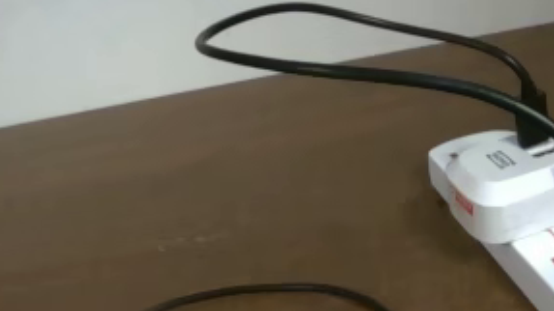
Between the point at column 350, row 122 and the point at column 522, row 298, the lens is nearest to the point at column 522, row 298.
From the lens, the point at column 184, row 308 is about 36 cm away.
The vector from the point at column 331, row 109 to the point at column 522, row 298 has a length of 26 cm.
